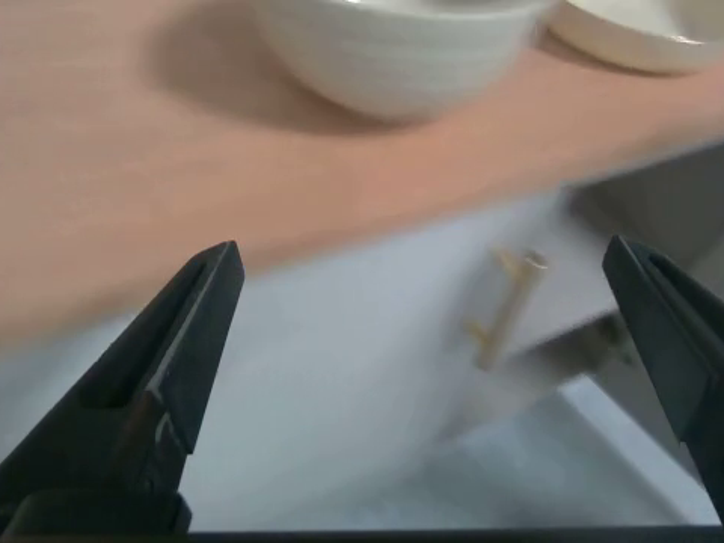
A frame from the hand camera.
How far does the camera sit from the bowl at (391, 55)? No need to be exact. 20 centimeters
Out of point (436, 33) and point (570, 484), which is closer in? point (436, 33)
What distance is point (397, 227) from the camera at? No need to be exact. 22 centimeters
